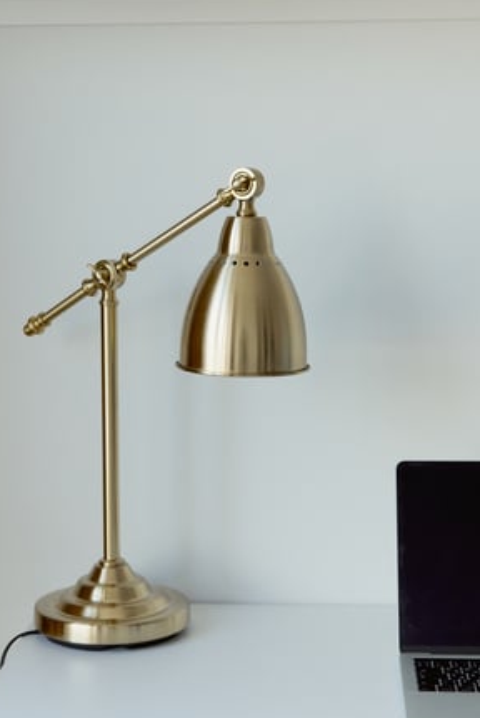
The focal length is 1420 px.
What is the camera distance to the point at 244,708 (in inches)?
57.6

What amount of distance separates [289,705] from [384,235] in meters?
0.59

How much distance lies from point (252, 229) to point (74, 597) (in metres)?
0.48

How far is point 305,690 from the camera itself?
151cm

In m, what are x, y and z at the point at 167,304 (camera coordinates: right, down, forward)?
(-0.09, -0.07, 1.78)

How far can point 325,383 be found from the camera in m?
1.77

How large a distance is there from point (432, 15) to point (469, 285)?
1.09 feet

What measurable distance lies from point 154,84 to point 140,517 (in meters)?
0.54

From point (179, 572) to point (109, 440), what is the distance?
25cm

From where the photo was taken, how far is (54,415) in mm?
1803

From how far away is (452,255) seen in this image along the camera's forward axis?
1742mm

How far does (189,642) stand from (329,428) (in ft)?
1.05

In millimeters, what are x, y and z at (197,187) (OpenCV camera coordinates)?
(-53, -212, 1751)

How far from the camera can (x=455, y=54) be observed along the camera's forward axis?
5.59 ft

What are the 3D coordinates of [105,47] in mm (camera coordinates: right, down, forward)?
(-166, -384, 1737)

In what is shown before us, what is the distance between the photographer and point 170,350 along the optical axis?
1.78 meters

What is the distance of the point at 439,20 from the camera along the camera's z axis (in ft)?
5.57

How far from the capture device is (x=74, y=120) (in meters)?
1.75
